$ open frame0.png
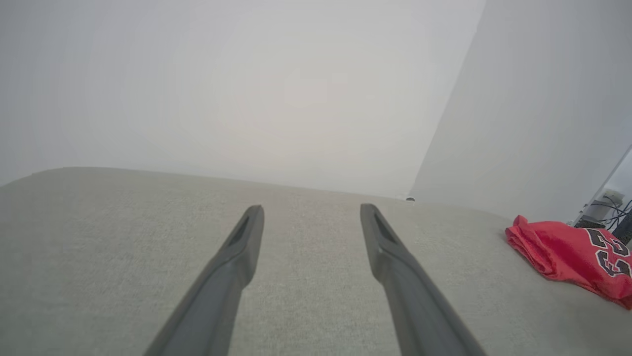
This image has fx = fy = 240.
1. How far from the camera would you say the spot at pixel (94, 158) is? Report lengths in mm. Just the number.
603
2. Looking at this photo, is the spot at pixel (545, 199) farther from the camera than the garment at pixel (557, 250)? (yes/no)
yes
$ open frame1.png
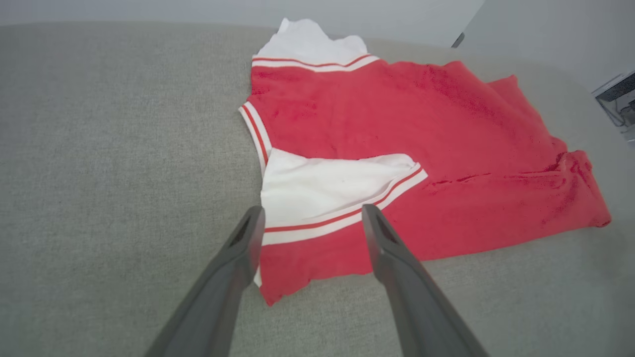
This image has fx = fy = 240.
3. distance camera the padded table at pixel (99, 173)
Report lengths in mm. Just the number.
201
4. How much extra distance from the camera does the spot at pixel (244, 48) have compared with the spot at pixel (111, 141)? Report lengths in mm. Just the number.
88
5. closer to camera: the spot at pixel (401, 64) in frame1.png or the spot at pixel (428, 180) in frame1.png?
spot at pixel (428, 180) in frame1.png
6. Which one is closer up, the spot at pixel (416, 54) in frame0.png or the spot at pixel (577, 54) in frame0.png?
spot at pixel (416, 54) in frame0.png
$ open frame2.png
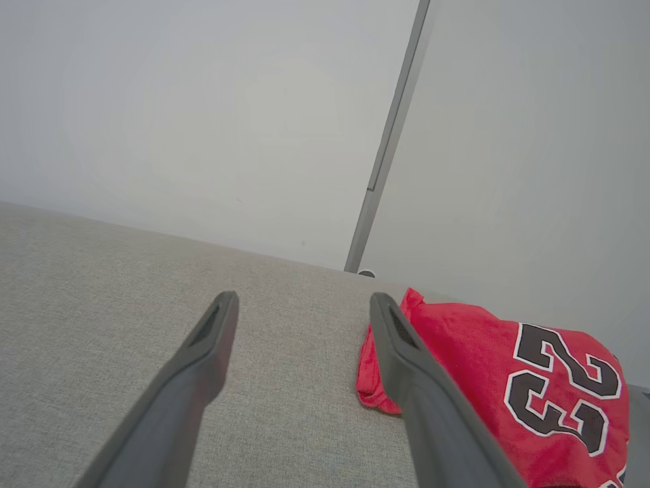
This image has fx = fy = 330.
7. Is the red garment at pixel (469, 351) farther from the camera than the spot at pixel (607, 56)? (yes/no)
no
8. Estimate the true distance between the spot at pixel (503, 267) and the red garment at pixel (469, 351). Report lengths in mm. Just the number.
552
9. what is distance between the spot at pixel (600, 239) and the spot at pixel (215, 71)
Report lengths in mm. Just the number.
862
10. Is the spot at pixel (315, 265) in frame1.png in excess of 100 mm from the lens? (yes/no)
yes
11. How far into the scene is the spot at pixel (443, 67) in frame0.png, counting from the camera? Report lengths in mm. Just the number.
674
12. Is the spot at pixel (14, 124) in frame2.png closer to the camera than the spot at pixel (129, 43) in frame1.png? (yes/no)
no
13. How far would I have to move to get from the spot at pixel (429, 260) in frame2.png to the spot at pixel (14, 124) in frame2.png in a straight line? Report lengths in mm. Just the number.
906
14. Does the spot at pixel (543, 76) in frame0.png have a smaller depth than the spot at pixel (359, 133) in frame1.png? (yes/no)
no
